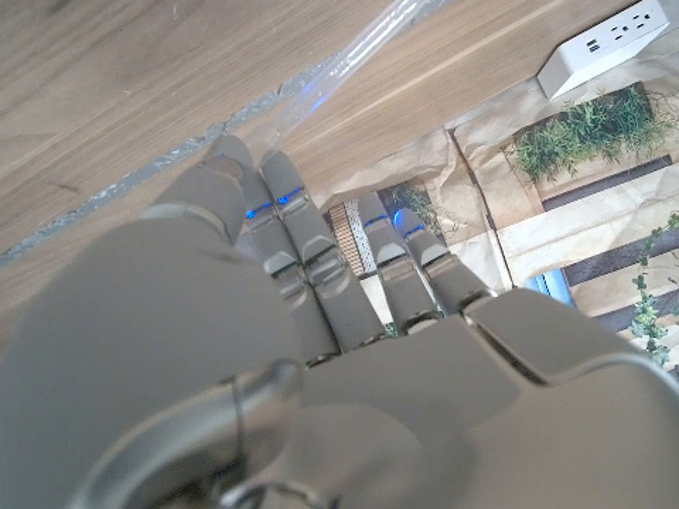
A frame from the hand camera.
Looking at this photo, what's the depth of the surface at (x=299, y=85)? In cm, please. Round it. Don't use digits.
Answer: twenty-nine centimetres
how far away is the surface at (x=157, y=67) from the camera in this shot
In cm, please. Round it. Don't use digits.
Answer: twenty-two centimetres
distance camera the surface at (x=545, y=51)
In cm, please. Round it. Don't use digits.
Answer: forty-three centimetres
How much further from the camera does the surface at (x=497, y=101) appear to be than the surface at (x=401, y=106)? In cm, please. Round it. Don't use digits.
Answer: ten centimetres
